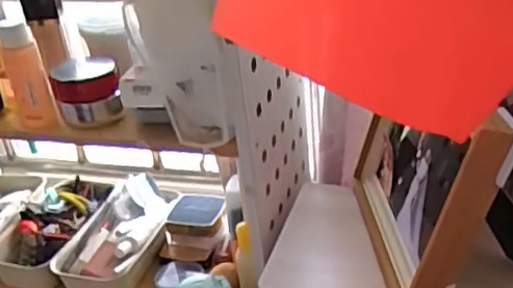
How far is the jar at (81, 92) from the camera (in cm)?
66.5
